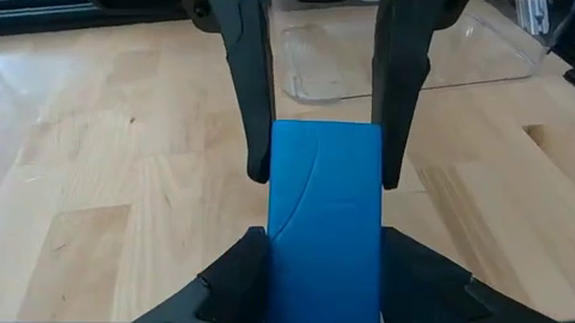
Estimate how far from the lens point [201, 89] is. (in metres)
0.347 metres
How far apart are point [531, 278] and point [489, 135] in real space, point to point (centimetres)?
12.0 centimetres
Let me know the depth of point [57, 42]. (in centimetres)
42.8 centimetres
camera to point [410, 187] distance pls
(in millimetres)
250 millimetres
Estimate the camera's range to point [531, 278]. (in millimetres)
199 millimetres
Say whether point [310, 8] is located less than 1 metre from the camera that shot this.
Yes
